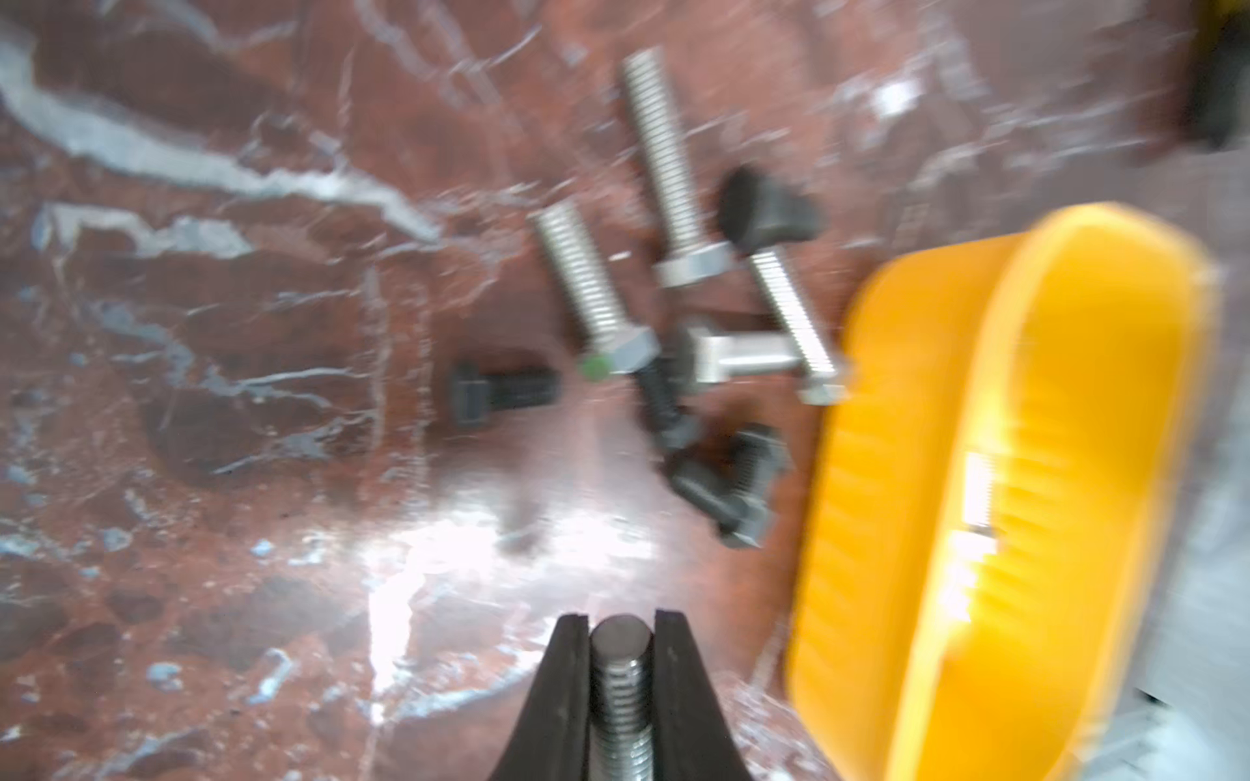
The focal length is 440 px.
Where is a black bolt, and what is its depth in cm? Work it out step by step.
Location: (504, 396)
Edge pixels: (449, 394), (556, 398)
Size in the image = sqrt((556 - 449)^2 + (398 - 394)^2) = 107 px
Physical size: about 3.2 cm
Distance from the camera = focal length * physical size / size in the image = 440 * 3.2 / 107 = 13.2 cm
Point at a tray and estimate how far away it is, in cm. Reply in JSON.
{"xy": [913, 472], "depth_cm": 15.1}
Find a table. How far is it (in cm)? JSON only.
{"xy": [204, 439], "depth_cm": 11.2}
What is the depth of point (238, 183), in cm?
10.6
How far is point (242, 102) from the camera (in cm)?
10.4
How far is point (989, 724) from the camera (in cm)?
23.6
